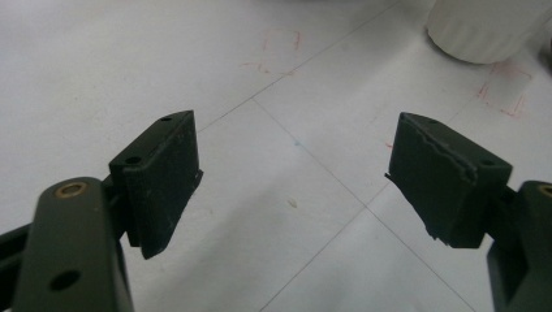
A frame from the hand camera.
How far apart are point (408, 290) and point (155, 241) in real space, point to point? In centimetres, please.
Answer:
About 11.2 cm
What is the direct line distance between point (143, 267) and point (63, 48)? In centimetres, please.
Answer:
About 16.0 cm
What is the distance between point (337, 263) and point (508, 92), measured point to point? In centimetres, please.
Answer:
About 16.2 cm
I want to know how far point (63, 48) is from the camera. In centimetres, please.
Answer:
About 18.8 cm
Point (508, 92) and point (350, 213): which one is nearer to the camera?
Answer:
Point (350, 213)
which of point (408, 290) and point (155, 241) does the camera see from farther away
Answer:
Point (408, 290)
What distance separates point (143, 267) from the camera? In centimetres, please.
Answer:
About 12.7 cm
